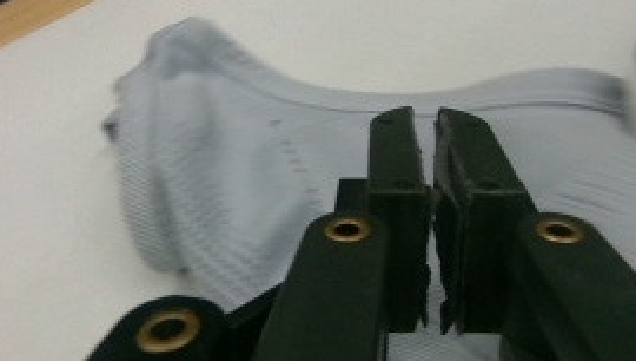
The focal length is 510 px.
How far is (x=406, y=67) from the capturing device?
0.27 meters

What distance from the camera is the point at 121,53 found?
12.24 inches

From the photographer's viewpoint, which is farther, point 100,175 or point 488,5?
point 488,5

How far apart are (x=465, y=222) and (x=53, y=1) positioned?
412mm

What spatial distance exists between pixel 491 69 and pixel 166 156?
168mm

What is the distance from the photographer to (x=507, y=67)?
0.26m

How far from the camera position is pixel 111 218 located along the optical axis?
0.744 feet

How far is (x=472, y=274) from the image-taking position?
0.272 feet

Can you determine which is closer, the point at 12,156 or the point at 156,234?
the point at 156,234

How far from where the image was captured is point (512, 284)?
0.258 ft

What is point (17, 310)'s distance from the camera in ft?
0.67

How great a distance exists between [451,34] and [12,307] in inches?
9.58

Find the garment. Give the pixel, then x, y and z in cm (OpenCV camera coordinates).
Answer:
(243, 173), at (-2.7, -0.3, 20.1)

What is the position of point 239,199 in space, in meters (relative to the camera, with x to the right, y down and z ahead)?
(-0.028, 0.007, 0.192)

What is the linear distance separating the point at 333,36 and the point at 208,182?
0.14m

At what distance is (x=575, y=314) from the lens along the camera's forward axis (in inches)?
2.25

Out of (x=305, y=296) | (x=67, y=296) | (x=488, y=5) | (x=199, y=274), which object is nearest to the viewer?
(x=305, y=296)

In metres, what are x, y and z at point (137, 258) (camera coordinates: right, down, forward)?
(-0.069, 0.030, 0.211)
